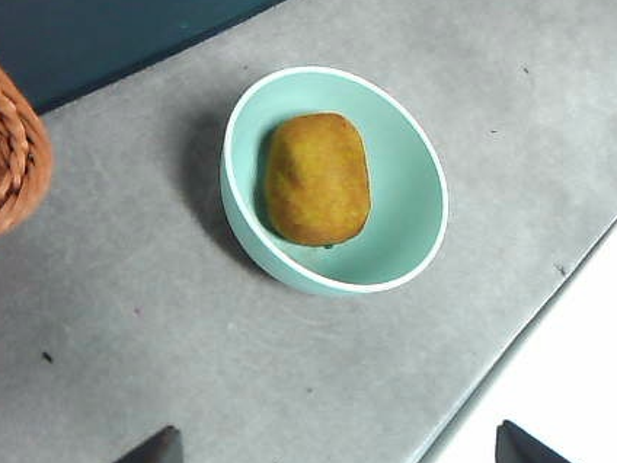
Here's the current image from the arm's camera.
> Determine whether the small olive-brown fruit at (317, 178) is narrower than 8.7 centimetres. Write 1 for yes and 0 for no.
1
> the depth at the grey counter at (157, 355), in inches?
I'd say 12.1 inches.
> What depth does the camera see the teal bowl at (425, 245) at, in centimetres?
Roughly 33.8 centimetres.
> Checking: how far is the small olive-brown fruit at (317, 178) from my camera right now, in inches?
Its depth is about 12.8 inches.
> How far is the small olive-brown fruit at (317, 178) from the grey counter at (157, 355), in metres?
Roughly 0.114 metres.
